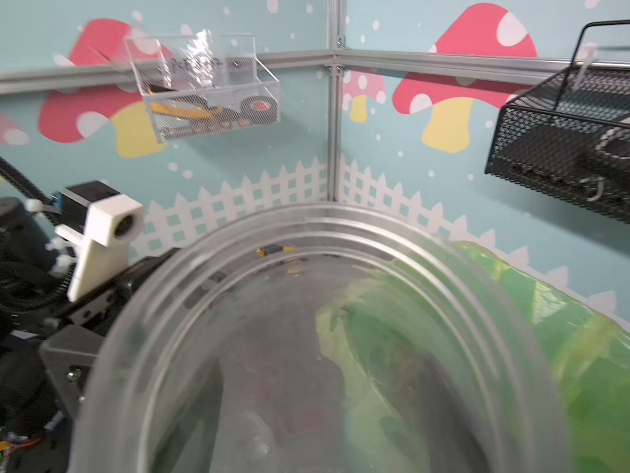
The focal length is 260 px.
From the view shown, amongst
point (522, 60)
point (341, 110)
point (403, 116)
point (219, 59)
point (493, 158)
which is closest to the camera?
point (493, 158)

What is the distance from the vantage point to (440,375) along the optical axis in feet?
0.224

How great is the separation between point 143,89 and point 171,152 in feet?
0.632

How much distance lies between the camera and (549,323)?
270mm

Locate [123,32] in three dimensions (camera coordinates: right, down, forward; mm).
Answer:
(-360, -357, 482)

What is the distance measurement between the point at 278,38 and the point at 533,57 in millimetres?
524

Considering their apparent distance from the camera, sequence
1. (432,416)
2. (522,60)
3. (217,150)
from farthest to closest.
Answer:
(217,150), (522,60), (432,416)

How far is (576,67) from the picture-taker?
341 mm

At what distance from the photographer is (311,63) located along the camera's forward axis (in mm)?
682

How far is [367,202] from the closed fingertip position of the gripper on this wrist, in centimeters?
77.1

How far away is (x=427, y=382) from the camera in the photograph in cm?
8.8

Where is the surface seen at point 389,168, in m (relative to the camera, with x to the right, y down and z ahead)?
(0.201, -0.173, 0.715)

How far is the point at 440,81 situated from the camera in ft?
1.753

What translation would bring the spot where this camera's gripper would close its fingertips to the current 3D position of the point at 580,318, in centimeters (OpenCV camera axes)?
(25.2, 2.4, 15.7)

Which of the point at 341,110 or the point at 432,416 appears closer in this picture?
the point at 432,416

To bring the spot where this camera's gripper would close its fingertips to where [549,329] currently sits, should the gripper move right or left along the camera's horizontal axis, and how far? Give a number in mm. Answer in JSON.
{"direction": "right", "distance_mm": 235}

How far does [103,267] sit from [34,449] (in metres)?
0.385

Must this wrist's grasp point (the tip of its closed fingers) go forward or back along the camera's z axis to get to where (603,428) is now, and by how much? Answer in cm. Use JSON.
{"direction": "forward", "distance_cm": 10.9}

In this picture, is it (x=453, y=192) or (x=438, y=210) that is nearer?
(x=453, y=192)

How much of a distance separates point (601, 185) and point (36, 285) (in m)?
0.523

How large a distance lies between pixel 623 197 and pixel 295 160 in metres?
0.697

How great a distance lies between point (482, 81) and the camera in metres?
0.476

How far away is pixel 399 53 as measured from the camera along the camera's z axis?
0.555 meters

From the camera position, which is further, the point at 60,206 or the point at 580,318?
the point at 580,318

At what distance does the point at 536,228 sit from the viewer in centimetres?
47.6

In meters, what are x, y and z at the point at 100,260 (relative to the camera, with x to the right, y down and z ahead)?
(-0.176, 0.018, 0.215)

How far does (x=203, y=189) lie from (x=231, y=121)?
0.238 meters
